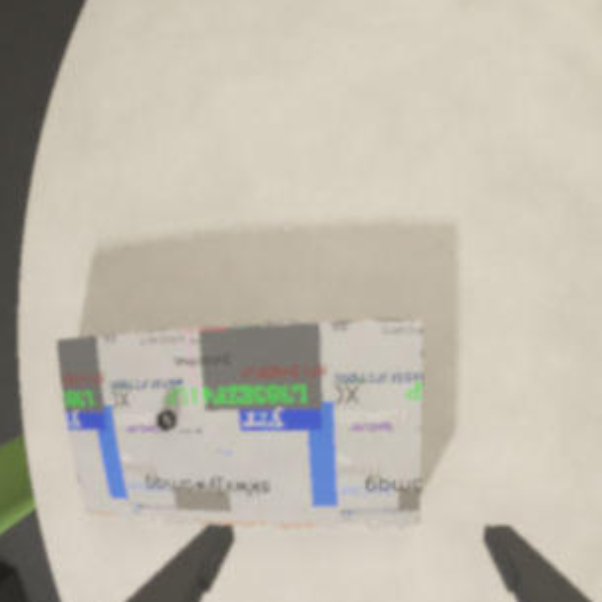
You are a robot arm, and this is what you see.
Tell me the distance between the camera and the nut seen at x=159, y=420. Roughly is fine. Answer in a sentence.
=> It's roughly 195 millimeters from the lens.
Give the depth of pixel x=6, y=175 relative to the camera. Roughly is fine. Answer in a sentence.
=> It's 1181 millimeters away.
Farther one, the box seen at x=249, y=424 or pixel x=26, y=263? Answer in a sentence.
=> The farther one is pixel x=26, y=263.
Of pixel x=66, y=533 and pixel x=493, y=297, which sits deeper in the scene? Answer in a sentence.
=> Pixel x=66, y=533 is the farther one.
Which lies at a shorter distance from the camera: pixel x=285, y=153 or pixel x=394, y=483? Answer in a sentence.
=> The nearer one is pixel x=394, y=483.
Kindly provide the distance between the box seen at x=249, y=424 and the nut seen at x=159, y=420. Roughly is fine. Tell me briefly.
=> Around 46 millimeters, point to point.
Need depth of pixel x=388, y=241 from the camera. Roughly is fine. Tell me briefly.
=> 207 millimeters.
